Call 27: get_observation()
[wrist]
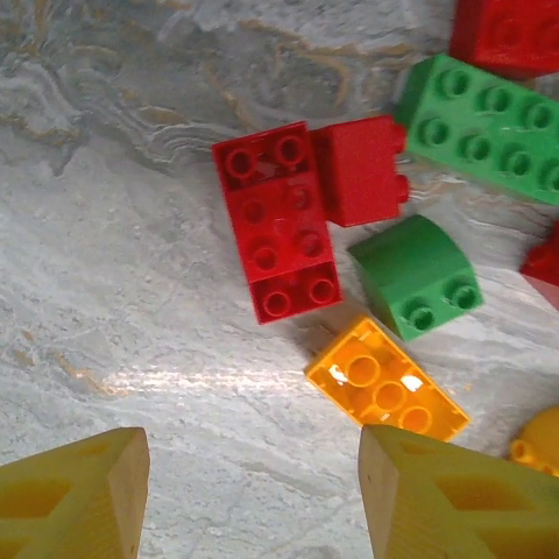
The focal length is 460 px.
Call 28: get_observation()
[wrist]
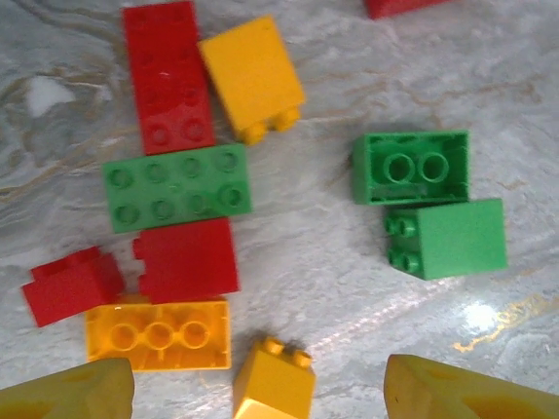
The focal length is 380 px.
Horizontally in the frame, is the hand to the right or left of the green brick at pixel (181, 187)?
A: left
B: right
B
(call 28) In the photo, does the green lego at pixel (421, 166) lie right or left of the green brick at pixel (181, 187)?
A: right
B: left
A
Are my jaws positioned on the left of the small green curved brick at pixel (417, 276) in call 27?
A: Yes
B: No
A
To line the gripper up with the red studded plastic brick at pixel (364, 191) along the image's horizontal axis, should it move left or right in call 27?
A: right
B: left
A
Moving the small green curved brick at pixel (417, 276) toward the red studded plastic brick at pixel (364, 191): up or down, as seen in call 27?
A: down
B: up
B
